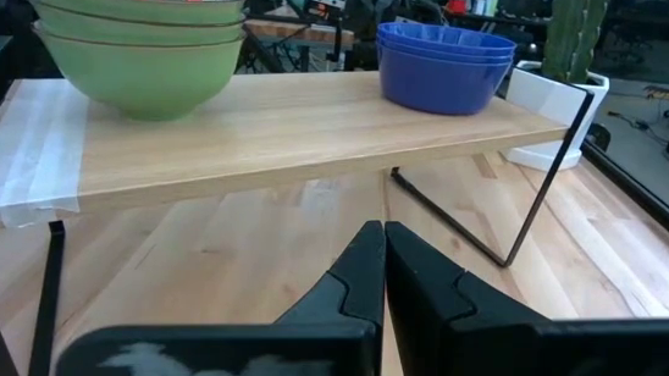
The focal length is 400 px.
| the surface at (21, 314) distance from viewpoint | 0.299 m |
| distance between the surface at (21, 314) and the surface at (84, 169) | 0.175 m |
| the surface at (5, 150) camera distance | 0.210 m |
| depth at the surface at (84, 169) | 0.200 m |
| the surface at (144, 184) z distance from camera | 0.192 m |
